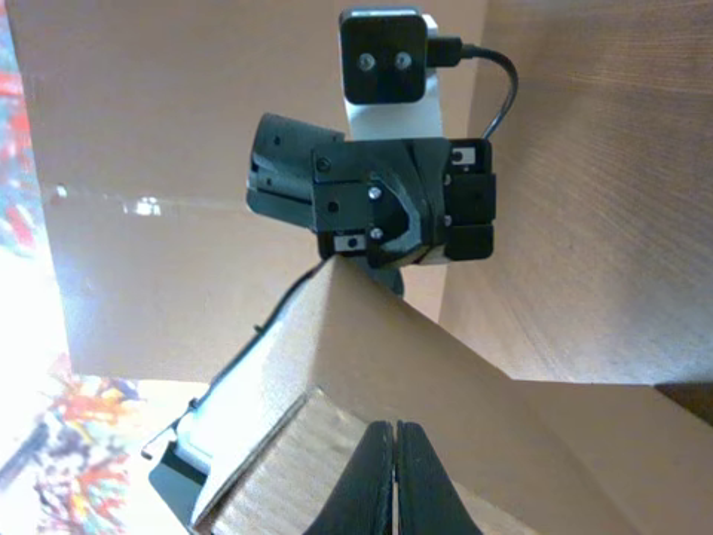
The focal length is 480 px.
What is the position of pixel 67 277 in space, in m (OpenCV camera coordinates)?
(-0.554, 0.018, 0.973)

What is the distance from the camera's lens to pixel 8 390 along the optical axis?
2.84 metres

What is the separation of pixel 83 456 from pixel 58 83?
2880 millimetres

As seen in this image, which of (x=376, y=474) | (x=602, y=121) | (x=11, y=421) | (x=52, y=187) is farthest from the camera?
(x=11, y=421)

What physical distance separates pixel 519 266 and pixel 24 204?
8.632 feet

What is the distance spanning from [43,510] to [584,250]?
384.0cm

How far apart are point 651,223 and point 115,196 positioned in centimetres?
87.2

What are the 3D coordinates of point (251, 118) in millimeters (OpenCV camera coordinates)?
(-176, -254, 835)

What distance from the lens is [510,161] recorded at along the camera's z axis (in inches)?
23.22

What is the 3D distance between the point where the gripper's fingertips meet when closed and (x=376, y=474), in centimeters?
2.5

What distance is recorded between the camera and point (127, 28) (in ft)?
2.59

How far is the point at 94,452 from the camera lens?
3.03 m

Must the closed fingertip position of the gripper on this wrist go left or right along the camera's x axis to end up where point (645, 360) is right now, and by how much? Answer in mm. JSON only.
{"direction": "right", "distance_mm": 184}

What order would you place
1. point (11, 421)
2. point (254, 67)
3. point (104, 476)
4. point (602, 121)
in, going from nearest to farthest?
point (602, 121)
point (254, 67)
point (11, 421)
point (104, 476)

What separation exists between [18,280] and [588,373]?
293.5 centimetres

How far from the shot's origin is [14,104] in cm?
226.7

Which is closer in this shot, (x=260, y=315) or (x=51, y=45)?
(x=51, y=45)

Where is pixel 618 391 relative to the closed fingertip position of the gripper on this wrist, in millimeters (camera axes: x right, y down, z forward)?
(154, 42, 190)

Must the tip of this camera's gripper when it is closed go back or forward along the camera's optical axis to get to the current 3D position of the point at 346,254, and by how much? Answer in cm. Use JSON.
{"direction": "forward", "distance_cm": 18.2}

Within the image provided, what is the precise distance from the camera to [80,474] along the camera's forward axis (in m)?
3.09

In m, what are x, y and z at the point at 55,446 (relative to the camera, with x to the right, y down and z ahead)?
(-1.775, 1.062, 2.999)

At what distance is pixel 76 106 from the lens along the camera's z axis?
842 mm

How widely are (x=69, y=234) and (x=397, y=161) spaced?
901 mm

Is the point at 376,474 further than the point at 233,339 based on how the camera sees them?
No

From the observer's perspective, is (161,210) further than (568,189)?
Yes

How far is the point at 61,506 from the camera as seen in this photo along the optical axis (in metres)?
3.18

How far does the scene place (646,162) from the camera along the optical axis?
313 millimetres
